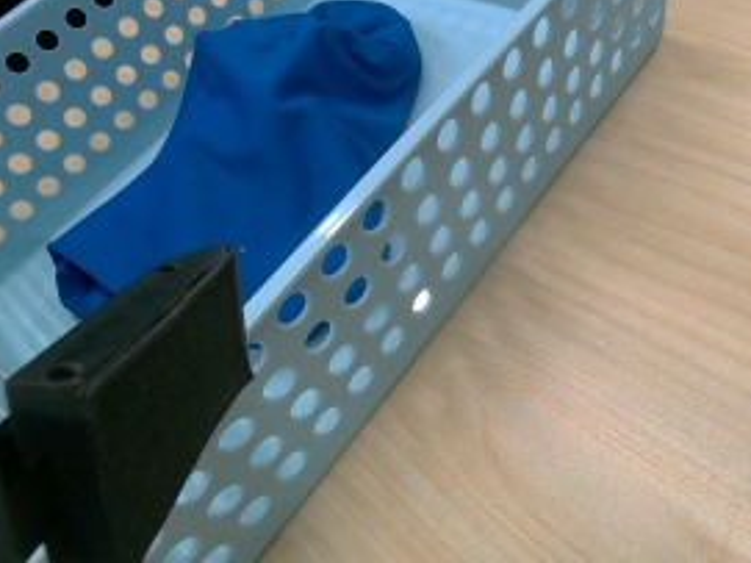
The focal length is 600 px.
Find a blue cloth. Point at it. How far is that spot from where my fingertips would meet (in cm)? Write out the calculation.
Where the fingertips would meet: pixel (498, 265), depth ≈ 11.2 cm
Blue cloth: pixel (303, 81), depth ≈ 22.1 cm
Forward = object depth − fingertip depth = 22.1 − 11.2 = 10.9 cm
Right of the fingertips ≈ -6.3 cm
Down from the fingertips ≈ -6.1 cm
Straight-line distance = √(forward² + right² + down²) = √(10.9² + (-6.3)² + (-6.1)²) = 14.0 cm
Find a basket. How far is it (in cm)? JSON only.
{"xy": [20, 131], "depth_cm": 25.6}
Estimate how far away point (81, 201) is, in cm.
28.4
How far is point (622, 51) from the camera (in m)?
0.23
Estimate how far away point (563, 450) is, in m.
0.18
